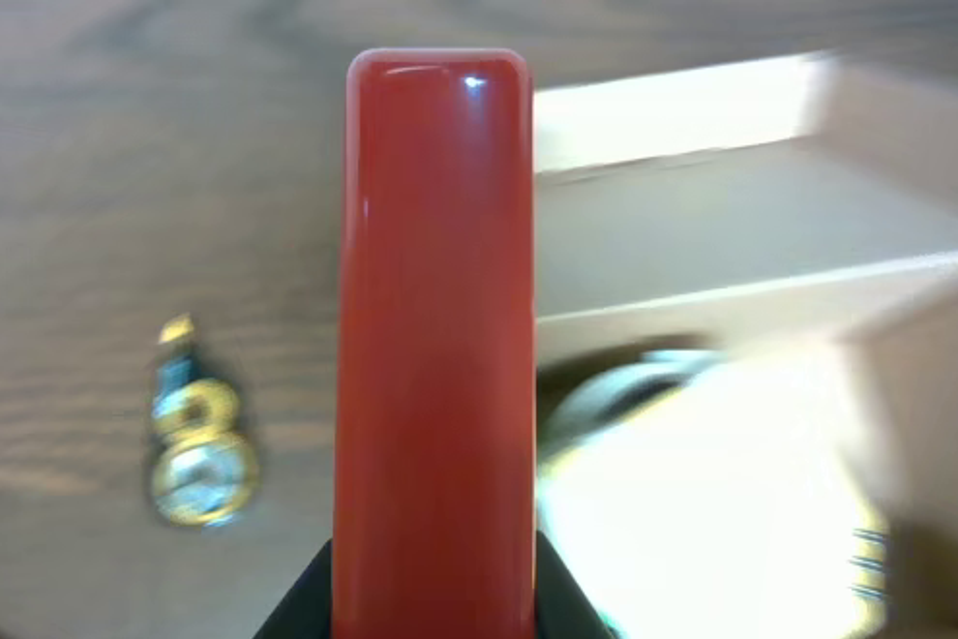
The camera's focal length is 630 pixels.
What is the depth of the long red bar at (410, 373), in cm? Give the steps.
True span ~ 2.0 cm
Endpoints: (339, 373), (533, 373)
Span in pixels = 533 - 339 = 194 px
Distance = focal length * true span / span in pixels = 630 * 2.0 / 194 = 6.5 cm
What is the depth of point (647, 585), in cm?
18.4
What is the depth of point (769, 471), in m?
0.194
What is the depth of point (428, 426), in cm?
6.3
